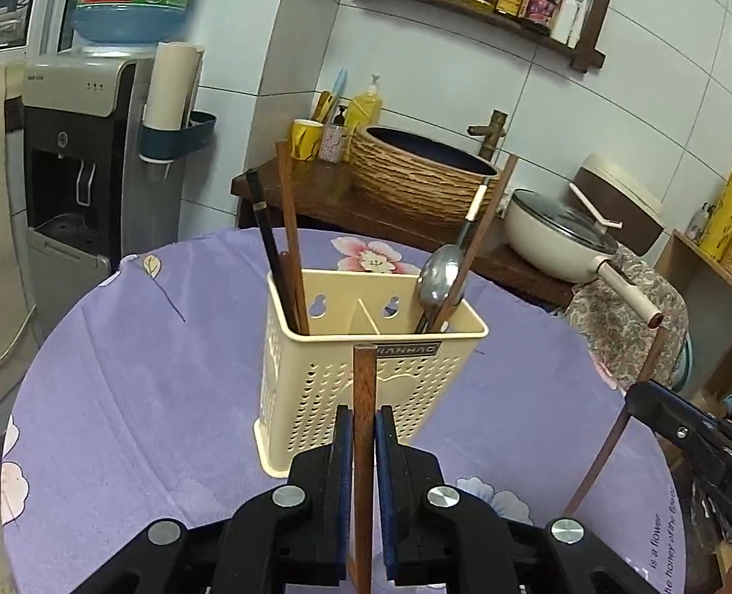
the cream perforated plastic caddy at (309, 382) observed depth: 9.4 inches
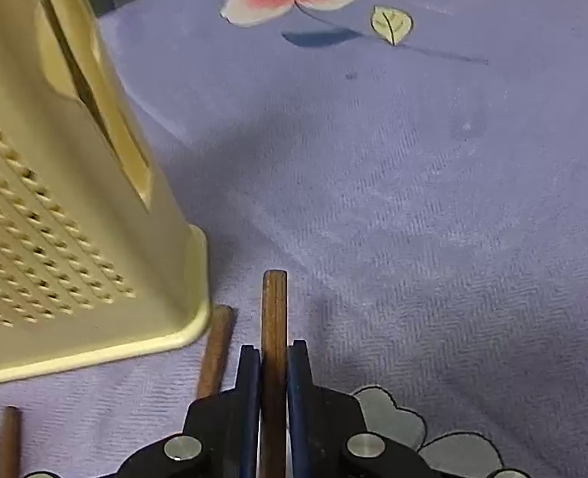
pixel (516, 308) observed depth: 6.0 inches
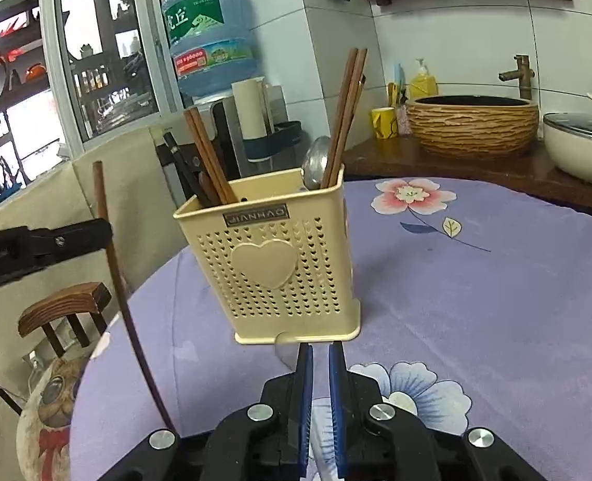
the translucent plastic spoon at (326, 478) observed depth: 7.0 inches
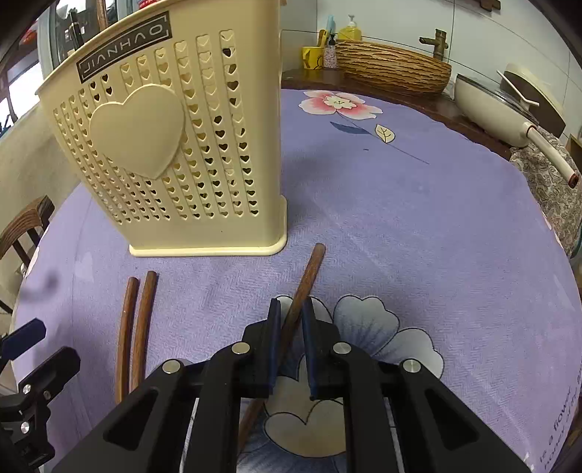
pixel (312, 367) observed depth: 2.8 inches
